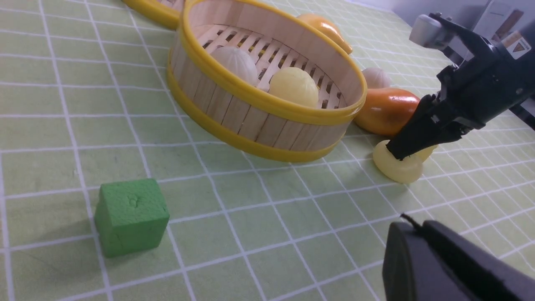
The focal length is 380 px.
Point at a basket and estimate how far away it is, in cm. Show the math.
Position in the image: (283, 131)
Endpoints: (174, 42), (352, 119)
Span in the image = √((352 − 174)² + (119 − 42)²) = 194 px
True span ≈ 19.3 cm
Depth = focal length × true span / span in the image = 380 × 19.3 / 194 = 37.8 cm
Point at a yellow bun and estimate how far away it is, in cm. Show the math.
Position in the image: (292, 85)
Endpoints: (271, 77), (318, 92)
Span in the image = √((318 − 271)² + (92 − 77)²) = 49 px
True span ≈ 5.0 cm
Depth = focal length × true span / span in the image = 380 × 5.0 / 49 = 38.8 cm
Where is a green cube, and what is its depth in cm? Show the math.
Position in the image: (131, 213)
Endpoints: (95, 223), (166, 207)
Span in the image = √((166 − 95)² + (223 − 207)²) = 73 px
True span ≈ 4.8 cm
Depth = focal length × true span / span in the image = 380 × 4.8 / 73 = 25.0 cm
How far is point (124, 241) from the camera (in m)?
0.23
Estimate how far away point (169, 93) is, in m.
0.38
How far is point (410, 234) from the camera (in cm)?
10.5
